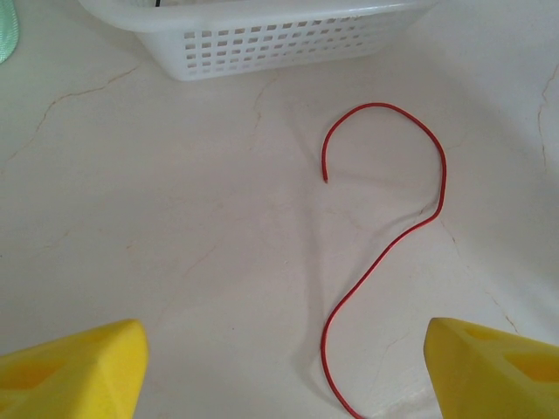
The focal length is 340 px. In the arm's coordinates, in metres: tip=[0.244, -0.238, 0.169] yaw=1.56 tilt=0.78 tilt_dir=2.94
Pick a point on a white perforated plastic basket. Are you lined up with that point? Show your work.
White perforated plastic basket: pixel (198, 38)
Going straight down, the gripper lands at: (246, 328)
Offset right in the picture: about -0.038 m
Offset up in the picture: about 0.169 m
Picture right, in the arm's axes = (cos(yaw), sin(yaw)) = (cos(1.56), sin(1.56)) = (0.011, 1.000)
Picture up, in the arm's axes = (-sin(yaw), cos(yaw)) = (-1.000, 0.011)
Move = offset right * picture right + offset up * picture up = -0.038 * (0.011, 1.000) + 0.169 * (-1.000, 0.011) = (-0.169, -0.036) m
Goal = tip + move = (0.244, -0.238) + (-0.169, -0.036) = (0.075, -0.274) m
Length of the move = sqrt((-0.169)^2 + (-0.036)^2) = 0.173 m
Lined up (within 0.02 m)? 0.173 >= 0.02, so no
